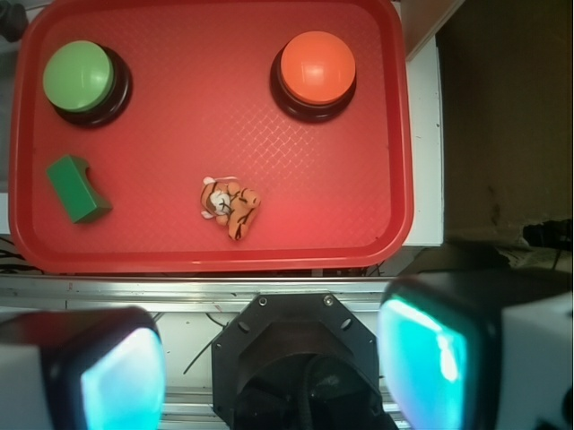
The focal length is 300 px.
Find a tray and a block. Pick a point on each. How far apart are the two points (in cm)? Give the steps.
Tray: pixel (214, 255), depth ~ 28.8 cm
Block: pixel (79, 188), depth ~ 26.4 cm
Difference across the image ~ 13.8 cm
Depth difference = 28.8 - 26.4 = 2.4 cm
Straight-line distance = sqrt(difference across the image**2 + depth difference**2) = sqrt(13.8**2 + 2.4**2) = 14.0 cm
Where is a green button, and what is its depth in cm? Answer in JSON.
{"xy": [79, 76], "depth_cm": 26.1}
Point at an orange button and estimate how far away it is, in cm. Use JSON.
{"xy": [313, 66], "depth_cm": 26.4}
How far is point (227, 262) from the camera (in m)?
0.28
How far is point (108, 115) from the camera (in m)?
0.29
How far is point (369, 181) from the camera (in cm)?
29.8
